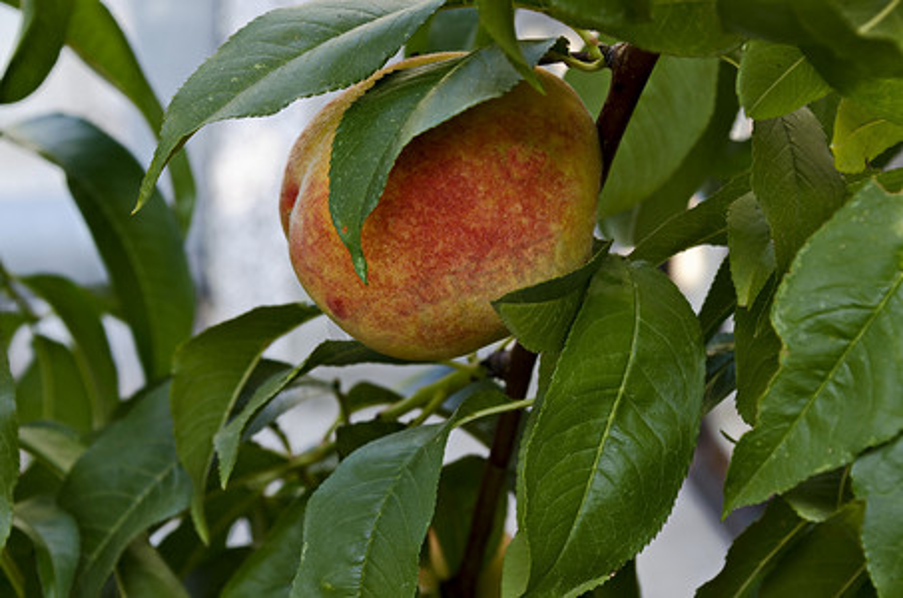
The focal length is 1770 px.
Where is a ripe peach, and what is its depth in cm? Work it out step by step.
Pixel: (451, 218)
Edge pixels: (307, 290), (595, 142)
Span in the image = √((595 - 307)² + (290 - 142)²) = 324 px
Physical span ≈ 7.1 cm
Depth = focal length · physical span / span in the image = 1770 · 7.1 / 324 = 38.8 cm
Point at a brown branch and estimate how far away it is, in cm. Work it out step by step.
Pixel: (622, 96)
Edge pixels: (602, 184), (634, 46)
Span in the image = √((634 - 602)² + (184 - 46)²) = 142 px
Physical span ≈ 3.2 cm
Depth = focal length · physical span / span in the image = 1770 · 3.2 / 142 = 39.9 cm
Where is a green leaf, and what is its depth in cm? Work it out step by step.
Pixel: (403, 124)
Edge pixels: (329, 202), (551, 40)
Span in the image = √((551 - 329)² + (202 - 40)²) = 275 px
Physical span ≈ 5.7 cm
Depth = focal length · physical span / span in the image = 1770 · 5.7 / 275 = 36.7 cm
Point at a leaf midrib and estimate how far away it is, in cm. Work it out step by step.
Pixel: (608, 425)
Edge pixels: (545, 577), (632, 278)
Span in the image = √((632 - 545)² + (577 - 278)²) = 311 px
Physical span ≈ 6.5 cm
Depth = focal length · physical span / span in the image = 1770 · 6.5 / 311 = 37.0 cm
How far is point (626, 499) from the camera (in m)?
0.361
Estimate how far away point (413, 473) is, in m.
0.396
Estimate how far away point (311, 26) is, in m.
0.391
